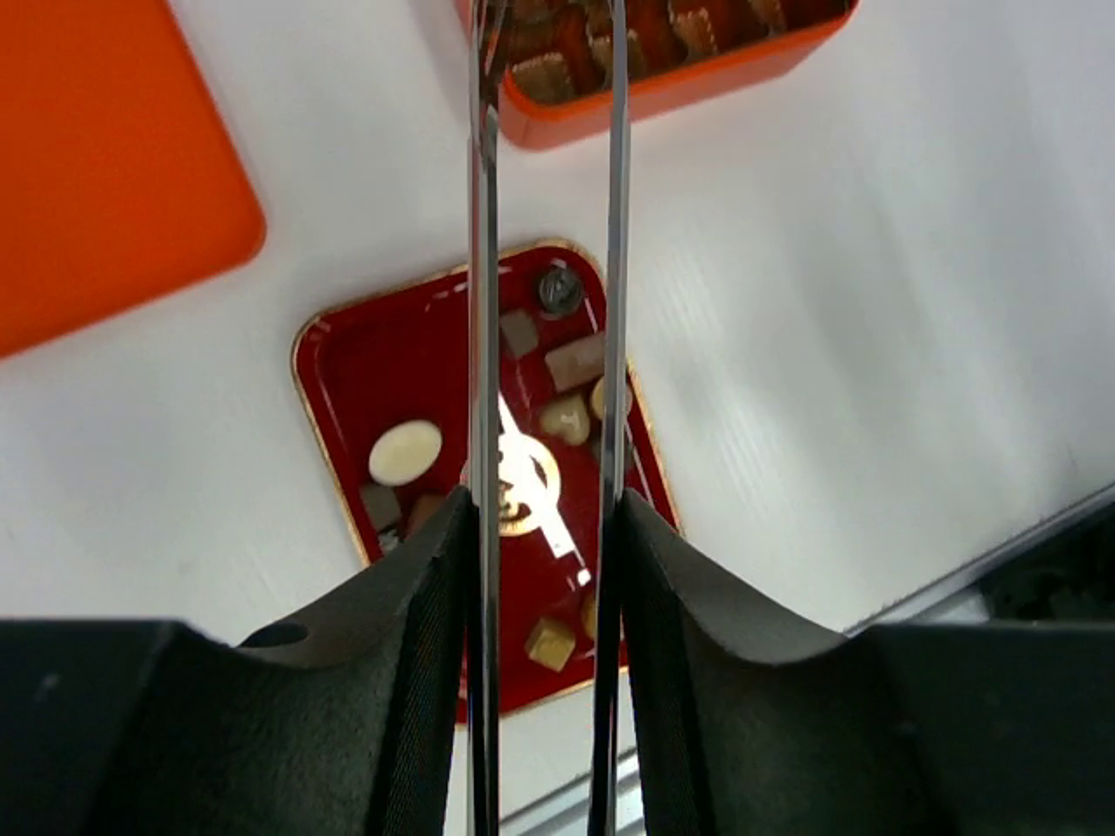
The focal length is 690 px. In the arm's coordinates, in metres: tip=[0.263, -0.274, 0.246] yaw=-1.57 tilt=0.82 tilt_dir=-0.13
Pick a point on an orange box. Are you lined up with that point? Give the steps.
Orange box: at (535, 122)
Where the gripper would land if lowered straight down: (487, 428)
Error right in the image: about 0.020 m
Error up in the image: about 0.148 m
Image right, in the arm's axes = (cos(yaw), sin(yaw)) = (cos(-1.57), sin(-1.57)) = (0.001, -1.000)
Image up, in the arm's axes = (-sin(yaw), cos(yaw)) = (1.000, 0.001)
Move = error right * image right + error up * image up = 0.020 * (0.001, -1.000) + 0.148 * (1.000, 0.001) = (0.148, -0.020) m
Goal = tip + move = (0.263, -0.274) + (0.148, -0.020) = (0.411, -0.294) m
Length of the move = sqrt(0.148^2 + (-0.020)^2) = 0.149 m
Lined up (within 0.02 m)? 0.149 >= 0.02, so no
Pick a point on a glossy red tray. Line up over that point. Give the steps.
Glossy red tray: at (380, 361)
Where the gripper would land if lowered straight down: (487, 428)
Error right in the image: about -0.056 m
Error up in the image: about 0.036 m
Image right, in the arm's axes = (cos(yaw), sin(yaw)) = (cos(-1.57), sin(-1.57)) = (0.001, -1.000)
Image up, in the arm's axes = (-sin(yaw), cos(yaw)) = (1.000, 0.001)
Move = error right * image right + error up * image up = -0.056 * (0.001, -1.000) + 0.036 * (1.000, 0.001) = (0.036, 0.056) m
Goal = tip + move = (0.263, -0.274) + (0.036, 0.056) = (0.299, -0.218) m
Length of the move = sqrt(0.036^2 + 0.056^2) = 0.067 m
Already lined up (within 0.02 m)? 0.067 >= 0.02, so no
